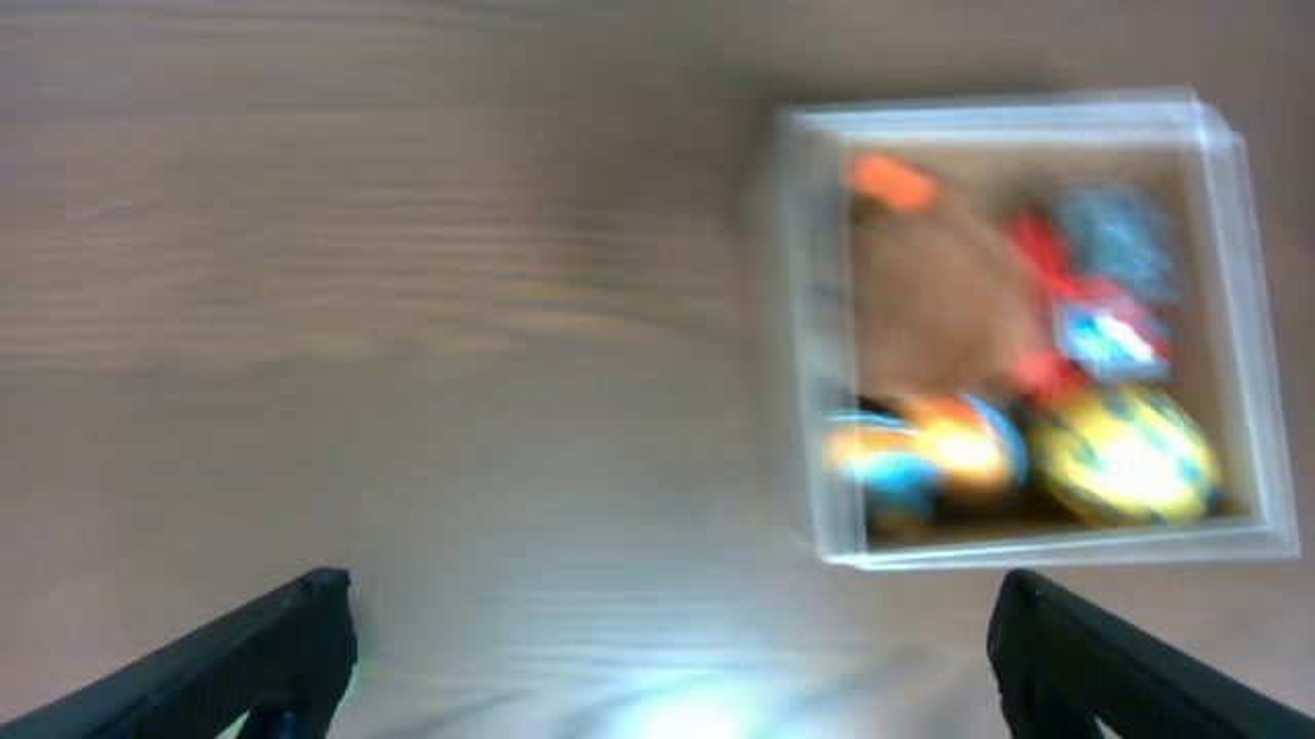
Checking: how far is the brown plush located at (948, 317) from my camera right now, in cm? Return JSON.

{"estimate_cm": 29.3}

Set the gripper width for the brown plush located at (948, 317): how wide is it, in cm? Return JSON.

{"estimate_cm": 7.6}

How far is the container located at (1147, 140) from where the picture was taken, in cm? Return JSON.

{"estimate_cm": 29.6}

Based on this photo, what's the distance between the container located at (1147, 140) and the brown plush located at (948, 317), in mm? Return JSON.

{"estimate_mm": 122}

